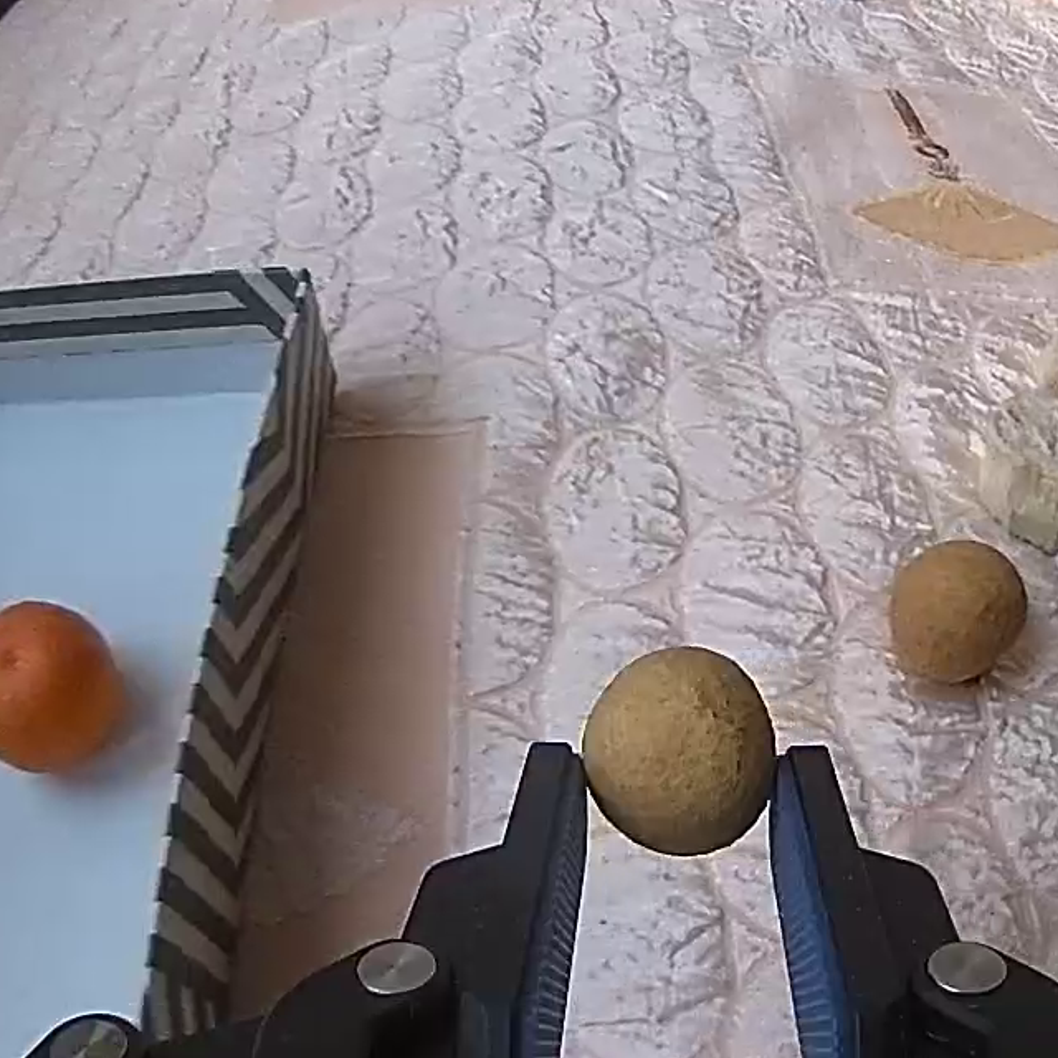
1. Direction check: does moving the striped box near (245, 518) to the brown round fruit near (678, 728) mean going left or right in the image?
Right
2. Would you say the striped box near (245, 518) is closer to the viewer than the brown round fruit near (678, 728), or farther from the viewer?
Farther
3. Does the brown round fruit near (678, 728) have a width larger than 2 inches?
No
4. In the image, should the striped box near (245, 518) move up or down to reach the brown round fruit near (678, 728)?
Down
